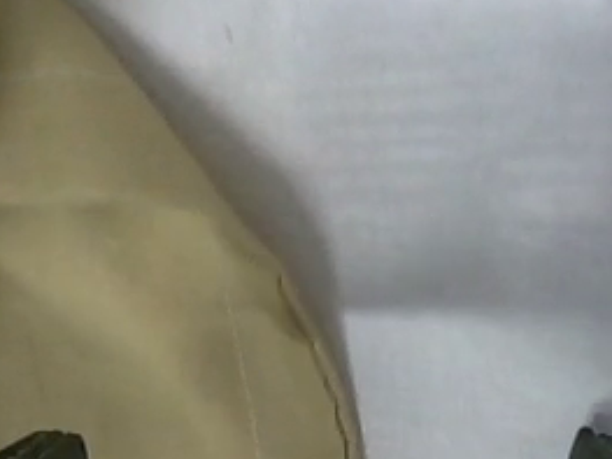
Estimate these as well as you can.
which farther the spot at 229,264 or the spot at 566,8:
the spot at 229,264
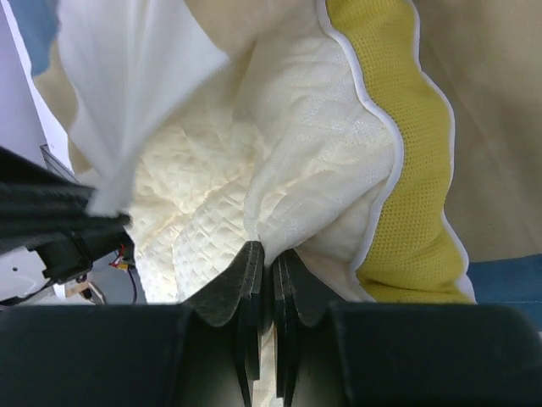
which farther the spot at 42,156 or the spot at 356,47:
the spot at 42,156
